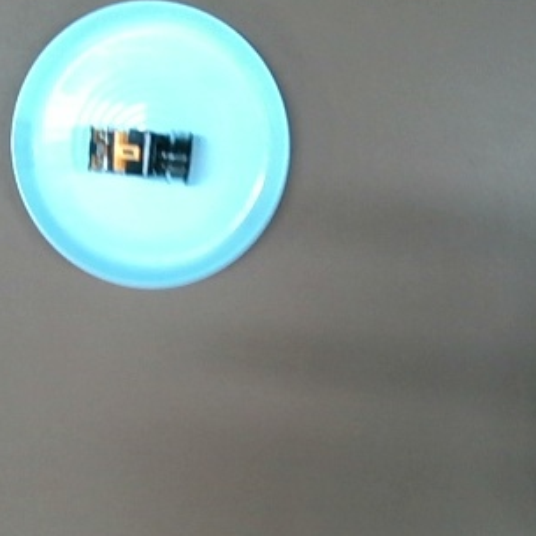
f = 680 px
**i wonder if the light blue plate at (162, 67) is wider than 8 cm
Answer in JSON.**
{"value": true}

**Could you estimate how far the light blue plate at (162, 67) is from the camera? [centimeters] Answer in JSON.**
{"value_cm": 45.1}

